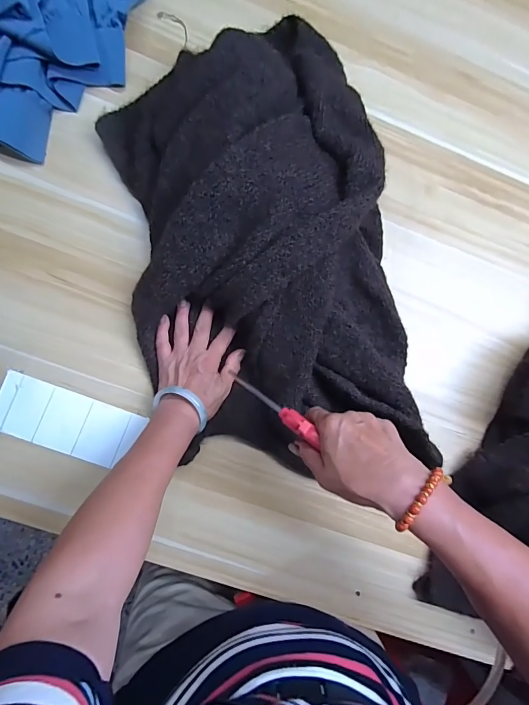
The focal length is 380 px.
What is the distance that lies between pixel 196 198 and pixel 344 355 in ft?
0.822

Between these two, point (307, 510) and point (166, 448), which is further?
point (307, 510)

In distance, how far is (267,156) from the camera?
1.391 feet

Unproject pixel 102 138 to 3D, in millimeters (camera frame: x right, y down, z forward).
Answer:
(-209, -277, 487)

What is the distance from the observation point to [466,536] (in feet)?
0.929

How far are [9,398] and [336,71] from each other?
23.74 inches

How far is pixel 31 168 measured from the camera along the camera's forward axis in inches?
19.24

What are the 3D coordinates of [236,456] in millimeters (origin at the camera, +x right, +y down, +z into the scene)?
(-39, 143, 516)

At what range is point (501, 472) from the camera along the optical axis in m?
0.485

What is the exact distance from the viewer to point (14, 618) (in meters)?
0.261

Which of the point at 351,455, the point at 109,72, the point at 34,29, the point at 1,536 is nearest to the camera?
the point at 351,455

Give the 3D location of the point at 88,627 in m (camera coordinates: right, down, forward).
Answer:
(-0.127, 0.198, 0.272)

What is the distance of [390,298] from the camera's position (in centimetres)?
51.0

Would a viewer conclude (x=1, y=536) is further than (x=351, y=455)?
Yes

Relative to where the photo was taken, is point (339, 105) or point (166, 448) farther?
point (339, 105)

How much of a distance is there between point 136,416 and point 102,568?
0.213m

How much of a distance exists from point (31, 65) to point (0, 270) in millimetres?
253

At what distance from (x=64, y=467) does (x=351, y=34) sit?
726 mm

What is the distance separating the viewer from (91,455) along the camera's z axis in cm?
48.6

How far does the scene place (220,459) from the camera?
51.0 cm

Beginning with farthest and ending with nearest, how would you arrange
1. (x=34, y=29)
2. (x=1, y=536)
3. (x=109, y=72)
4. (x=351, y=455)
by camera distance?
(x=1, y=536)
(x=109, y=72)
(x=34, y=29)
(x=351, y=455)

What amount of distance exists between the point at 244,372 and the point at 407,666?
1.465 meters

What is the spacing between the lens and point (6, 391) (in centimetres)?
47.2
